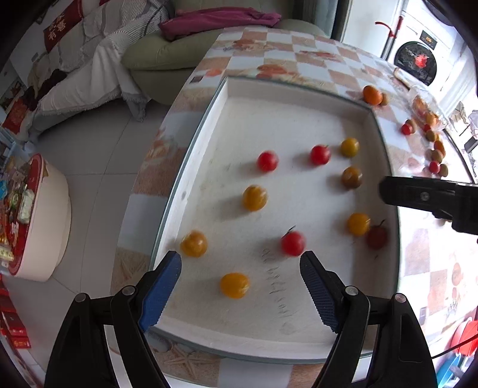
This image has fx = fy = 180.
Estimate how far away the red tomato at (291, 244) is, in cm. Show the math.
Real span ≈ 2.1 cm
Edges: (283, 253), (302, 234)
Span in pixels = √((302 − 283)² + (253 − 234)²) = 27 px
Distance = focal length × real span / span in pixels = 180 × 2.1 / 27 = 14.0 cm
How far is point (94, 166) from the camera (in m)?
0.90
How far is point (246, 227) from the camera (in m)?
0.16
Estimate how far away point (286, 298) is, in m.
0.14
